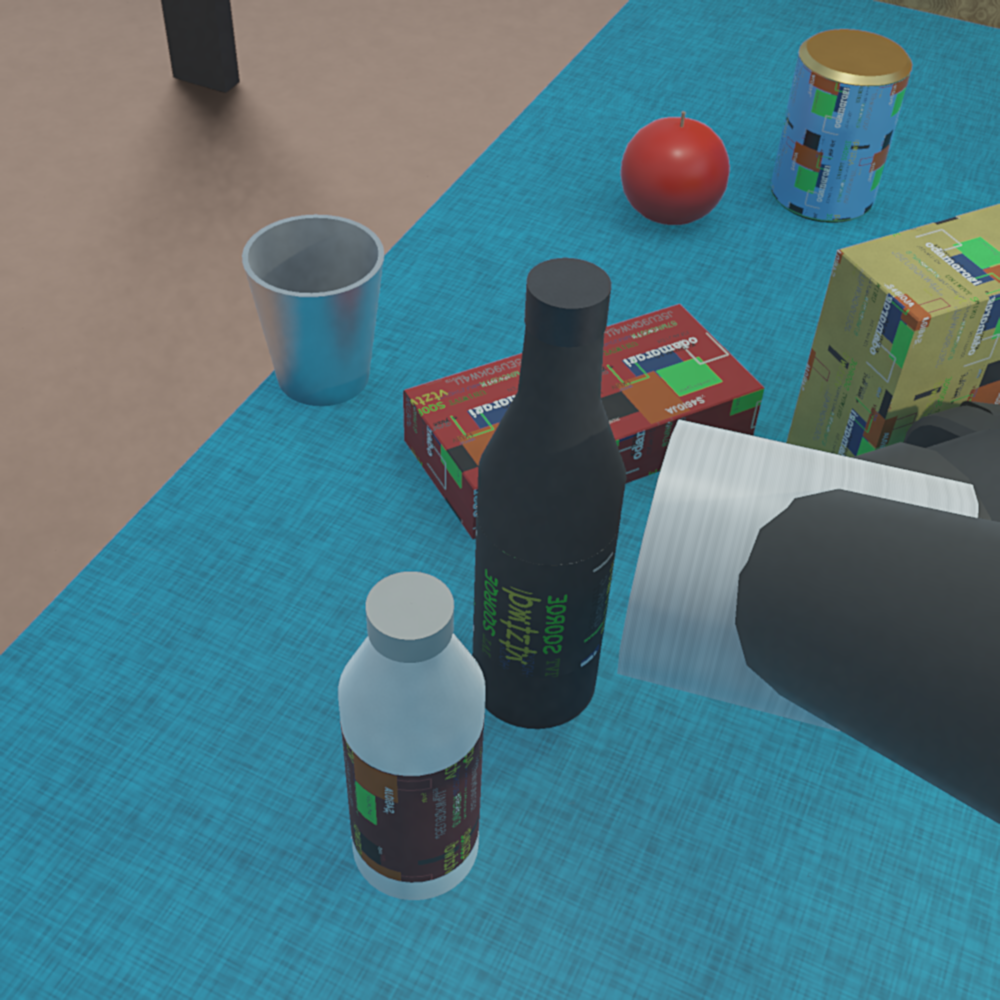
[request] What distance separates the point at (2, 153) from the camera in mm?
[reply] 2613 mm
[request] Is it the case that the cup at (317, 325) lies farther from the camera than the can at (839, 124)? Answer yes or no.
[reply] no
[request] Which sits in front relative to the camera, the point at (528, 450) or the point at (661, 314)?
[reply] the point at (528, 450)
